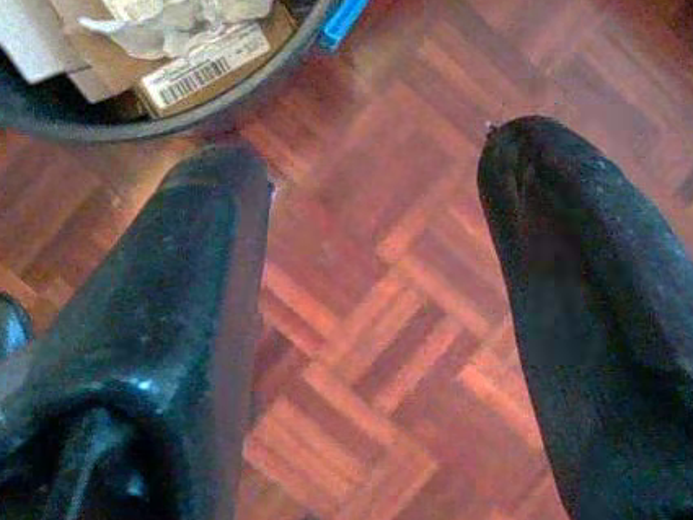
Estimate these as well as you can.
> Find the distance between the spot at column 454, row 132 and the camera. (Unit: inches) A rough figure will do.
roughly 25 in
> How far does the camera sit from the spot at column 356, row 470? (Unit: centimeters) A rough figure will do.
roughly 67 cm
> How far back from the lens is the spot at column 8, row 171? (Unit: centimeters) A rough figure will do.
roughly 62 cm
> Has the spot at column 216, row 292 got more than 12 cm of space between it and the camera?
no
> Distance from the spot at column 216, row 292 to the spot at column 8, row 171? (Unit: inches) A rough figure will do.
roughly 25 in
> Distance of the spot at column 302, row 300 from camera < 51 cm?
no
